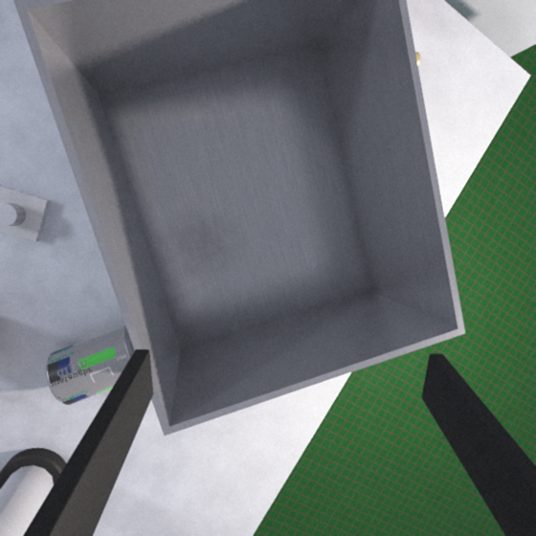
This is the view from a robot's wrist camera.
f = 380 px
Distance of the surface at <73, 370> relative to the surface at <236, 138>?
roughly 14.9 in

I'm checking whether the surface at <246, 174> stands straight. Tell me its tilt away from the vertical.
roughly 90 deg

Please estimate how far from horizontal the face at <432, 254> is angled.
roughly 90 deg

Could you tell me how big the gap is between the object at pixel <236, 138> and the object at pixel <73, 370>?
roughly 1.5 in

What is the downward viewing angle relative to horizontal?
roughly 77 deg

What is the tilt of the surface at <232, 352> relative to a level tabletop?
roughly 90 deg

